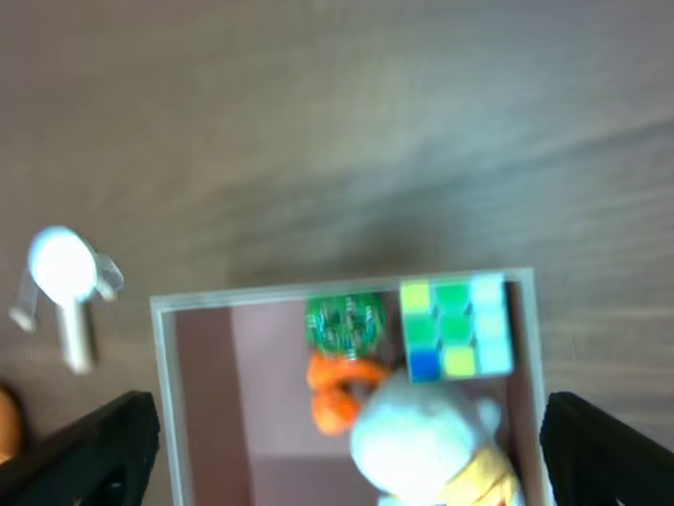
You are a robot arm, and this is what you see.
Between the spot at pixel (x=2, y=139) and the spot at pixel (x=473, y=331), which is at greater depth? Reply in plain English.
=> Of the two, the spot at pixel (x=2, y=139) and the spot at pixel (x=473, y=331), the farther is the spot at pixel (x=2, y=139).
Between the spot at pixel (x=433, y=411) and the spot at pixel (x=569, y=172), which is at greater depth? Reply in plain English.
=> Of the two, the spot at pixel (x=433, y=411) and the spot at pixel (x=569, y=172), the farther is the spot at pixel (x=569, y=172).
Between the spot at pixel (x=428, y=100) and the spot at pixel (x=54, y=121), which is at greater depth? Reply in plain English.
=> Of the two, the spot at pixel (x=428, y=100) and the spot at pixel (x=54, y=121), the farther is the spot at pixel (x=54, y=121).
Quick one: depth of the spot at pixel (x=305, y=485)? Reply in plain English.
=> The spot at pixel (x=305, y=485) is at a depth of 318 millimeters.
dist the spot at pixel (x=433, y=411) to the spot at pixel (x=305, y=485)? Reply in plain English.
=> The distance separating the spot at pixel (x=433, y=411) and the spot at pixel (x=305, y=485) is roughly 136 millimeters.
